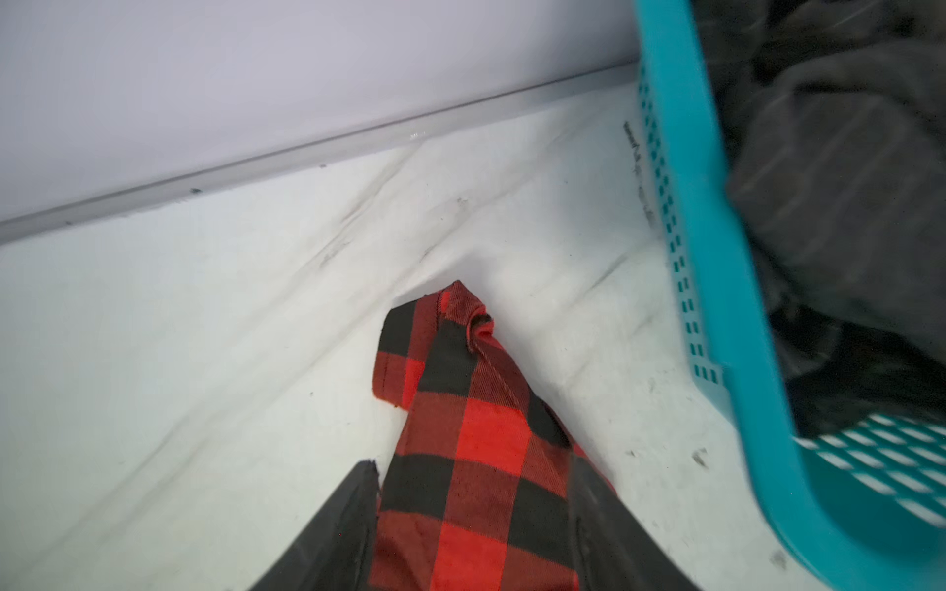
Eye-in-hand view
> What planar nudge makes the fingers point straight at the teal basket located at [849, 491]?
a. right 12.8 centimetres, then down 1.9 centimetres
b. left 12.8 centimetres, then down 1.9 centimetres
a.
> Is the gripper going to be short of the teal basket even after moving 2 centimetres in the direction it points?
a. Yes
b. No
b.
